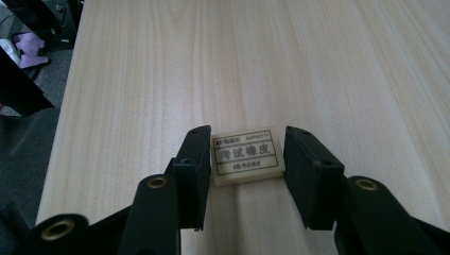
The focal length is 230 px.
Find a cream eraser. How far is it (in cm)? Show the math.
Location: (245, 151)
Edge pixels: (242, 130), (250, 181)
Apparent size = √((250 − 242)² + (181 − 130)²) = 52 px
True size ≈ 2.3 cm
Distance from the camera = focal length × true size ÷ apparent size = 230 × 2.3 ÷ 52 = 10.2 cm
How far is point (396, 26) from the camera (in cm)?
14.4
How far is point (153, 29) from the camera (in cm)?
15.3
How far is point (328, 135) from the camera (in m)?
0.119
